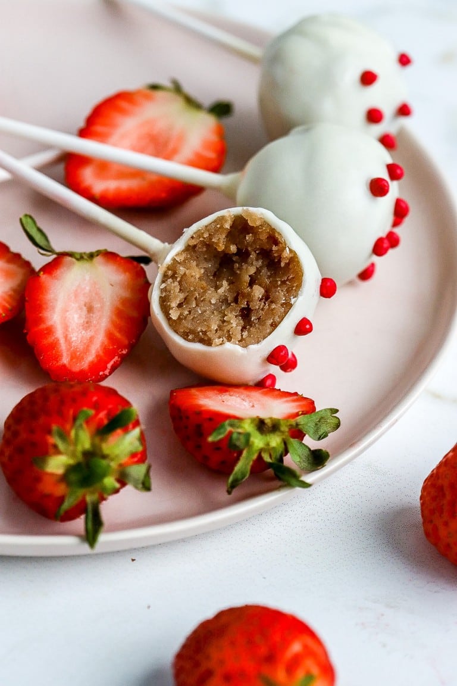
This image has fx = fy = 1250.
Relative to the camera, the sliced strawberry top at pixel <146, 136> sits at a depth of 13 inches.
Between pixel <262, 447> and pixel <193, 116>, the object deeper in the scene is pixel <193, 116>.
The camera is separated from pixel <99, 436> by 10 inches.
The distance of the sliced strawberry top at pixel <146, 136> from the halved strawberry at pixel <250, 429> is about 4 inches.
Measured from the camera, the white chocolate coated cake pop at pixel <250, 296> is 11 inches away.
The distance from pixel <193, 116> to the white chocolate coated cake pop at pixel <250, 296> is 3 inches.
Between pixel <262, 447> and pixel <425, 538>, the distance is 2 inches.
